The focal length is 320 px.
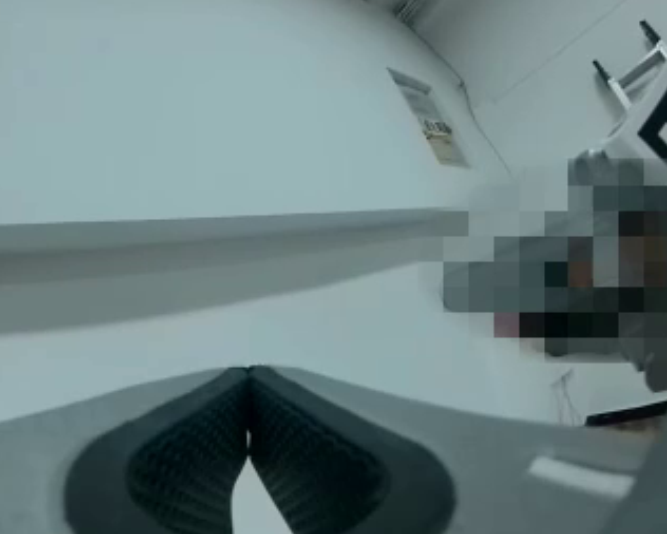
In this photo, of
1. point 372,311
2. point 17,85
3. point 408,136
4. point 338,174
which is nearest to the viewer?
point 17,85

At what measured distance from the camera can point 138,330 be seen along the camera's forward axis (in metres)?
0.538

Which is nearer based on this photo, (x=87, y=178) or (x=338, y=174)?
(x=87, y=178)

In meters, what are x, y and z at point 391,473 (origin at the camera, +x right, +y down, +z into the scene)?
(0.014, 0.044, 0.065)

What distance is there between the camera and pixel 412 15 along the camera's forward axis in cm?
199.9

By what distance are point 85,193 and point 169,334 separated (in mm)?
322

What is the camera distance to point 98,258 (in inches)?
20.22

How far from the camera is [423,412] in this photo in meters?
0.086

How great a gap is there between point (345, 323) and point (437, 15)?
2.353 meters

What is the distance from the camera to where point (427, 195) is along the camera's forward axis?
3.570ft

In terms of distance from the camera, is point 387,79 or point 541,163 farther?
point 541,163

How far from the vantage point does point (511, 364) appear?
149.2cm

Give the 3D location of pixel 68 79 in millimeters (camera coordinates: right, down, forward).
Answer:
(-487, -353, 398)

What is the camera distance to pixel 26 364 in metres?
0.384

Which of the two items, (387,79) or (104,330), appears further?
(387,79)

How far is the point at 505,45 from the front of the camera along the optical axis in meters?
1.710

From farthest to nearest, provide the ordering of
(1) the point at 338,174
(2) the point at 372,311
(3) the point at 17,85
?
1. (2) the point at 372,311
2. (1) the point at 338,174
3. (3) the point at 17,85

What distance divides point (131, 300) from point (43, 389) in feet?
0.771

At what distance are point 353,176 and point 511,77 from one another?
167.6cm

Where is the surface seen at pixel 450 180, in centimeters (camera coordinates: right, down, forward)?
(48.4, -33.8, 127.6)

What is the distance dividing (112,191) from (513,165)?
6.917ft

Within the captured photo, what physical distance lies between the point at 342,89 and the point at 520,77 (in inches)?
57.08

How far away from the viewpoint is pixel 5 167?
0.304m
